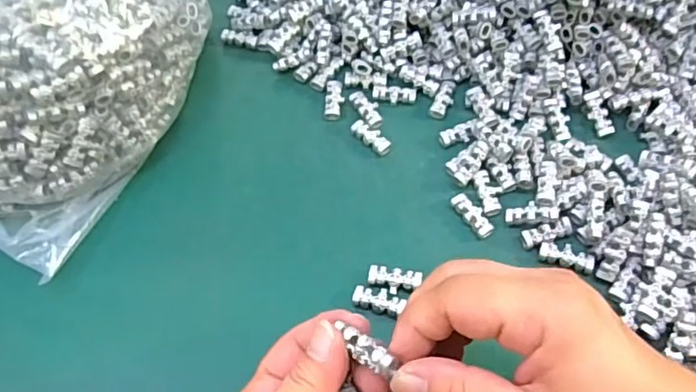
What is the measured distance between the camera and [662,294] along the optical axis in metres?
0.300

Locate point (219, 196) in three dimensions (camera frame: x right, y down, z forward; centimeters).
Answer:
(-8.2, 0.0, 37.0)

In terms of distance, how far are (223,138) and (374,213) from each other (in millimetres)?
119

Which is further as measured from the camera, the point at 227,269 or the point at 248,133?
the point at 248,133

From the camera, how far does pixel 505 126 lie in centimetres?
37.6

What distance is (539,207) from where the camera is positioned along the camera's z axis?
1.107 feet

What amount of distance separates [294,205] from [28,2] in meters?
0.191

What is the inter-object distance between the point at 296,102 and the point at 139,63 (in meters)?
0.107

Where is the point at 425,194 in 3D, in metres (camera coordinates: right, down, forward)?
(0.049, -0.001, 0.362)

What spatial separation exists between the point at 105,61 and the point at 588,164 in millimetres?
295

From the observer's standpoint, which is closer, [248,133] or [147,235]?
[147,235]

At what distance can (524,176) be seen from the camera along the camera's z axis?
35.2 centimetres

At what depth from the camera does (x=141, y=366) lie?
315mm

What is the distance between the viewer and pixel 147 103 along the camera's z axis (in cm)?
36.3

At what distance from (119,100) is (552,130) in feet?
0.894

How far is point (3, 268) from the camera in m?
0.347

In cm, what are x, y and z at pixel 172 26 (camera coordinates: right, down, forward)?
(-11.2, -10.8, 36.8)

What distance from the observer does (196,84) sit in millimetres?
422

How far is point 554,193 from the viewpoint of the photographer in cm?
33.7

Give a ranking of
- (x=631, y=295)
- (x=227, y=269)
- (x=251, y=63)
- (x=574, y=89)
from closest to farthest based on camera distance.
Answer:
(x=631, y=295) < (x=227, y=269) < (x=574, y=89) < (x=251, y=63)

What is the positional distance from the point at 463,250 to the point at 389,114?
0.112m

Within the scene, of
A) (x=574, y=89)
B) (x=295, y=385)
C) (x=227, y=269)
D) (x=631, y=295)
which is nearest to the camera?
(x=295, y=385)
